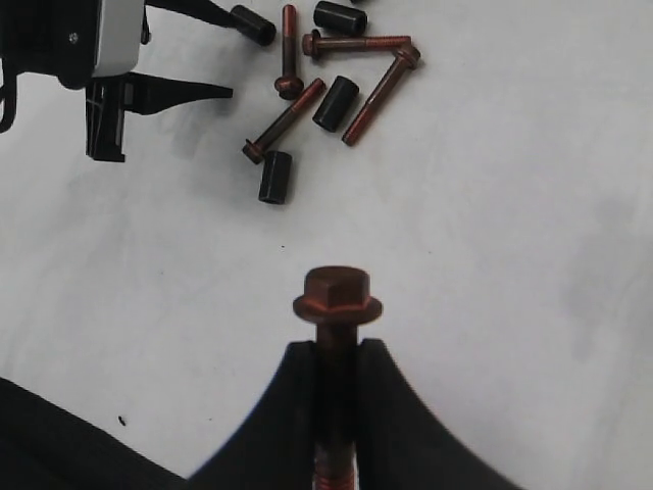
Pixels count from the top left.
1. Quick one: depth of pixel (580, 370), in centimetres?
About 26.7 centimetres.
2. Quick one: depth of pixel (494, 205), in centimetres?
About 30.0 centimetres.
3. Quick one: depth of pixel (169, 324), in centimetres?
About 35.9 centimetres.
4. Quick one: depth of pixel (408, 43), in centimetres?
About 33.0 centimetres.
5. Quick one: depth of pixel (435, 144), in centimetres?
About 32.0 centimetres.
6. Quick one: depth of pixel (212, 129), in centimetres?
About 38.3 centimetres.
